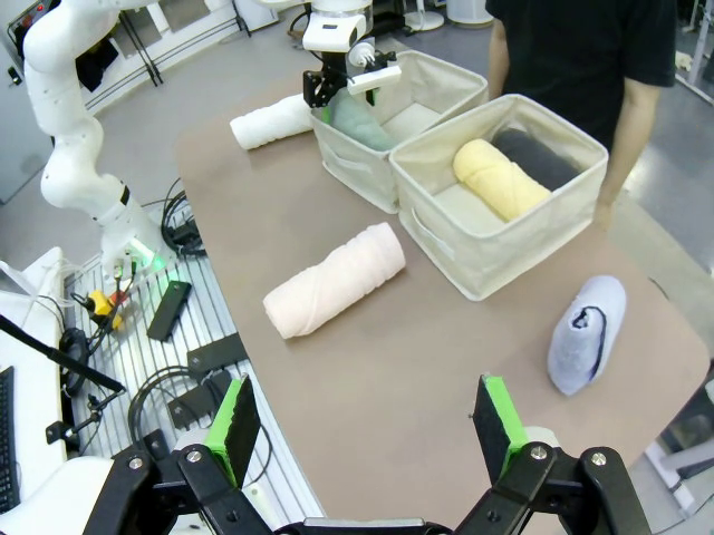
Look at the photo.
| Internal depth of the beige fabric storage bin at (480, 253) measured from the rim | 13.9 cm |
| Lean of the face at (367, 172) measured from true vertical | 2° |
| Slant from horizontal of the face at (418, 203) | 89° |
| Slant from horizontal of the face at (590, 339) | 80° |
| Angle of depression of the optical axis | 55° |
